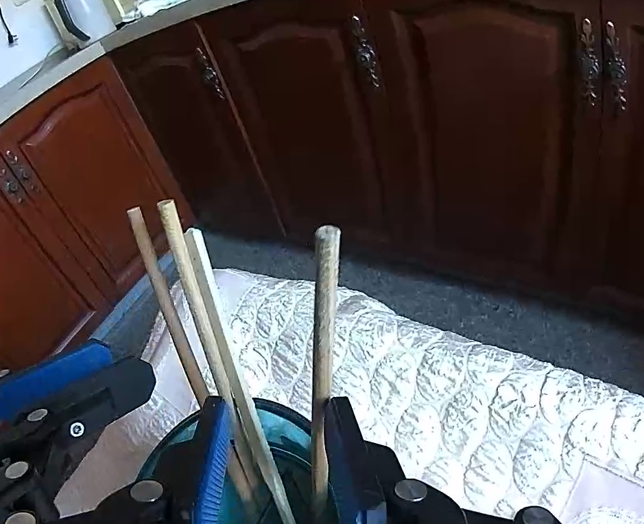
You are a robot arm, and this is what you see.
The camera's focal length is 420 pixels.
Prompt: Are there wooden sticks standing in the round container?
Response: Yes, there are

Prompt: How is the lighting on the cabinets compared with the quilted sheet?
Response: The cabinets are mostly dim, while the quilted sheet is brightly lit.

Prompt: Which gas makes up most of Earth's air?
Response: Nitrogen

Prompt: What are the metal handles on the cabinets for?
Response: Pulling the doors open

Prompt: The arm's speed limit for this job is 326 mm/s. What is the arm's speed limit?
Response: The arm's speed limit is 326 mm/s.

Prompt: Find the depth of the point at x=324, y=338. Report lengths in mm.
Response: 126 mm

